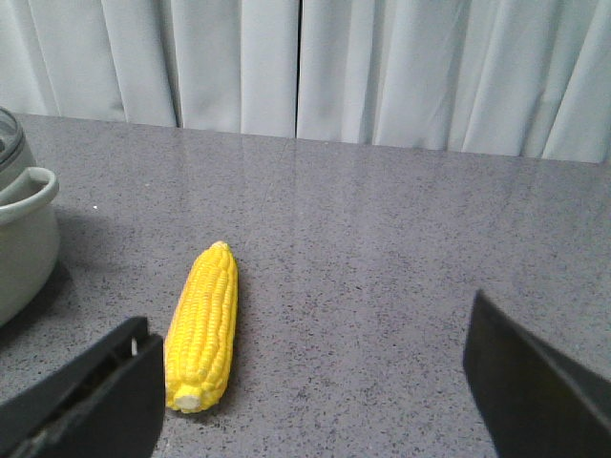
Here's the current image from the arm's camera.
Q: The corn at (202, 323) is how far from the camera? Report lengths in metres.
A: Its depth is about 0.343 metres.
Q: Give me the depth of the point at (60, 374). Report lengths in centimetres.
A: 8.6 centimetres from the camera.
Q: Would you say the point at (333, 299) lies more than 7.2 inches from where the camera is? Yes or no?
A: Yes
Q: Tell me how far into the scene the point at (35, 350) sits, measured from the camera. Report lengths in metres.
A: Its depth is about 0.377 metres.
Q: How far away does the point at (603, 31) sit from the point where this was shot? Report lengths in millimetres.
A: 632 millimetres, roughly.
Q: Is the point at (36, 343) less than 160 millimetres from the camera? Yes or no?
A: No
